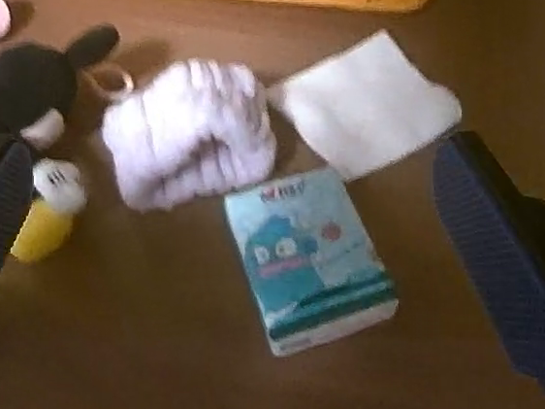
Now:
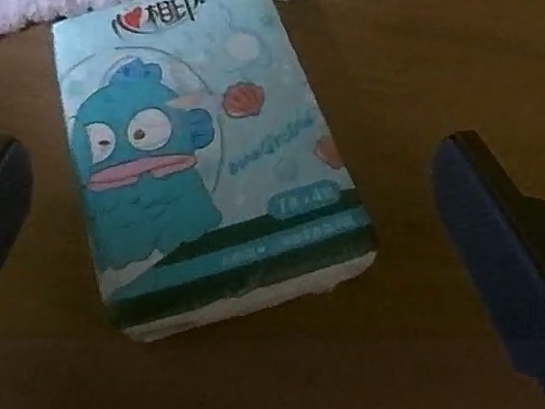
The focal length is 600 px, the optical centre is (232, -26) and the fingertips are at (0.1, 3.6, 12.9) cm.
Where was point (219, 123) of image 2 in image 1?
[320, 243]
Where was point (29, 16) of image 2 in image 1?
[197, 192]
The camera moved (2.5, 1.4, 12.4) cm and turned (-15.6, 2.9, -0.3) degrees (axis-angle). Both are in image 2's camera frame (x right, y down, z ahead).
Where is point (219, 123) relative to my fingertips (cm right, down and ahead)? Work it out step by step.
In image 1: (320, 243)
Lens distortion: too large to triangulate
Depth by eye ≈ 11.0 cm
Right of the camera = (x − centre x) × depth ÷ focal length = (219 − 232) × 11.0 ÷ 600 = -0.2 cm
Down from the camera = (y − centre y) × depth ÷ focal length = (123 − (-26)) × 11.0 ÷ 600 = 2.7 cm
Offset = (right, down, depth) − fingertips = (-0.2, 2.7, 11.0) − (0.1, 3.6, 12.9) = (-0.3, -0.9, -1.9) cm
Is that point where the fingertips would close? maybe
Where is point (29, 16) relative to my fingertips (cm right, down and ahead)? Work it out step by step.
In image 1: (197, 192)
Lens distortion: small
Corrected for the turn = (197, 192) rotated by (15.6, -2.9, 0.3) degrees = (168, 20)
Shift in x = 168 − 29 = 139 px
Pixels from centre = 168 − 232 = -64 px
Depth = (focal length × move right − pixels from centre × move ahead) ÷ shift = (600 × 2.5 − (-64) × 12.4) ÷ 139 = (1500 − (-793.6)) ÷ 139 = 2293.6 ÷ 139 = 16.5 cm
Right of the camera ≈ -5.8 cm
Down from the camera ≈ 1.2 cm
Offset = (right, down, depth) − fingertips = (-5.8, 1.2, 16.5) − (0.1, 3.6, 12.9) = (-5.9, -2.4, 3.6) cm
Is that point where the fingertips would close? no
